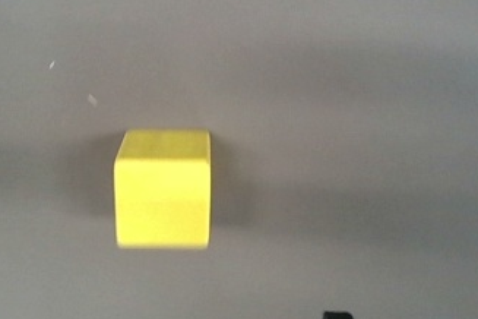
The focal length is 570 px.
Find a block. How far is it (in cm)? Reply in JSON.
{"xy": [164, 189], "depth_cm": 29.0}
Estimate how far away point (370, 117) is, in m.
0.331
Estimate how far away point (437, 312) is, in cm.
37.1
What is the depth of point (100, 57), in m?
0.322
